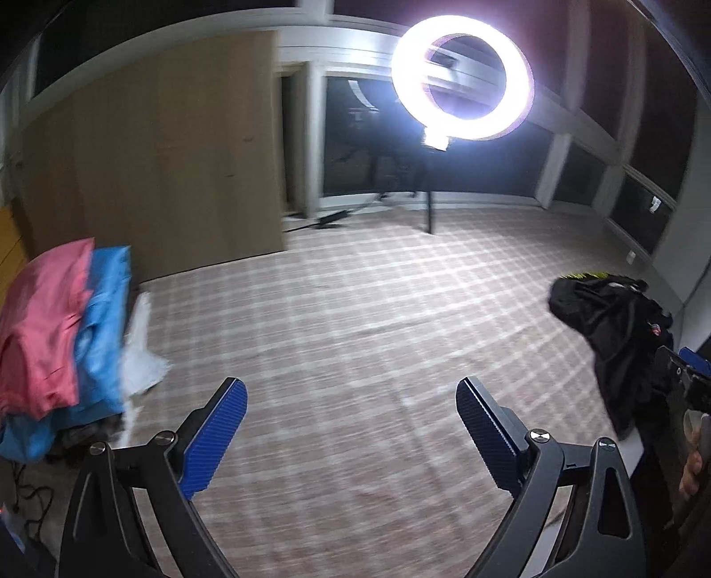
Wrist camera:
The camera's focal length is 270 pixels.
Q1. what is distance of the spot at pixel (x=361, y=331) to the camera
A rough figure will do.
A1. About 382 mm

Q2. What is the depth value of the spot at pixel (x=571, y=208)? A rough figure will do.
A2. About 882 mm

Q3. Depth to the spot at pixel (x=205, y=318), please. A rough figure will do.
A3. About 376 mm

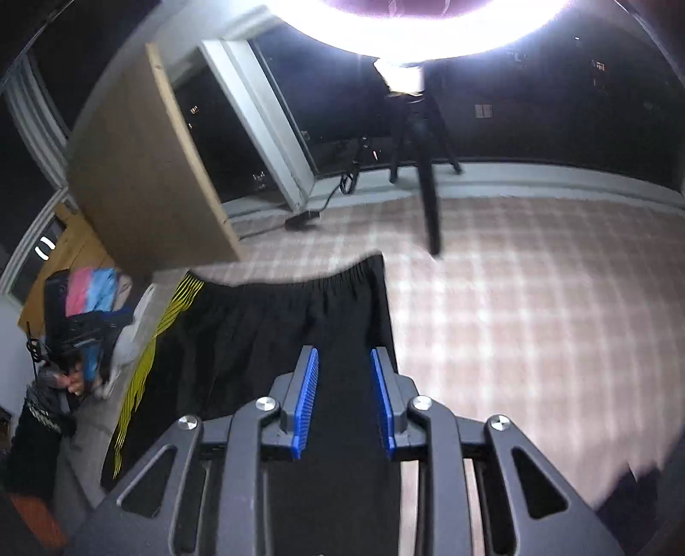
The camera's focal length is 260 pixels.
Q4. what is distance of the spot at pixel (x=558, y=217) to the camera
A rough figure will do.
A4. About 244 mm

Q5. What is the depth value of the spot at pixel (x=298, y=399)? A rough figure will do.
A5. About 83 mm

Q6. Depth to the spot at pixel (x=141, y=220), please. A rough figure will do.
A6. About 395 mm

